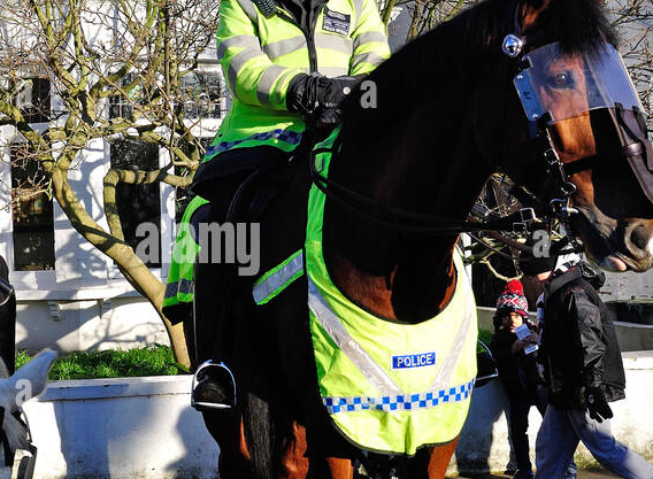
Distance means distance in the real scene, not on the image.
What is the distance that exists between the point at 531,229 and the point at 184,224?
255cm

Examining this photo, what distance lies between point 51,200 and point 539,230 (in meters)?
10.9

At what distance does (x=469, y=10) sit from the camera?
432 centimetres

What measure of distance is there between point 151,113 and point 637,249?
665 centimetres

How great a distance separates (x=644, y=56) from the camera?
1122 cm

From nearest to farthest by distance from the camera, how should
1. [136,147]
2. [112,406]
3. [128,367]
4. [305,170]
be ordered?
[305,170]
[112,406]
[128,367]
[136,147]

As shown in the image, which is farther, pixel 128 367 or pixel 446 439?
pixel 128 367

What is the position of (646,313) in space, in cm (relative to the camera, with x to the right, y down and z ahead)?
(343, 80, 1402)

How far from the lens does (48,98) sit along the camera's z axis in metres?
11.0

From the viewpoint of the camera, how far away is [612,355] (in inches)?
303

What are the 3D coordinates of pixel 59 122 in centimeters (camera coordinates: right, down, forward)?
(-253, -111, 1185)

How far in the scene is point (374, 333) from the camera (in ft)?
14.9

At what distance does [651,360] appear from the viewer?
9.55 meters

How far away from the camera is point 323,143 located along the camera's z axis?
16.3 ft

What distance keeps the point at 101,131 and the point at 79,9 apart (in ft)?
3.17

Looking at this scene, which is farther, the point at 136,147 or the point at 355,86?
the point at 136,147

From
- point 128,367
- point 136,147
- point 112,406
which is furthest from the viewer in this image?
point 136,147

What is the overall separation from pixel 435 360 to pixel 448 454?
46 centimetres

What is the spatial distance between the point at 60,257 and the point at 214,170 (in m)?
8.39

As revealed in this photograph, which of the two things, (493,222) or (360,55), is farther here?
(360,55)

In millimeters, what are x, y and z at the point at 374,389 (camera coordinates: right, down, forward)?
(168, 538, 4524)

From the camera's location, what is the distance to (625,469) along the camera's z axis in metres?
7.62

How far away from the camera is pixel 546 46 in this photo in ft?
13.2
